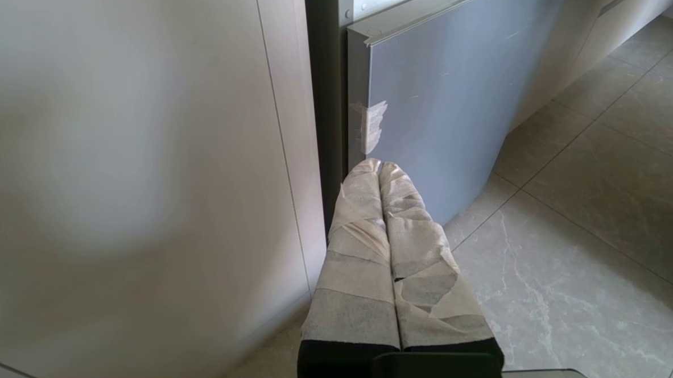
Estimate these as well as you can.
viewer distance to point 672,218: 125.0 centimetres.
point 478,37 range from camera: 64.0 centimetres.
range offset point 616,314 behind point 151,28: 66.7 centimetres.
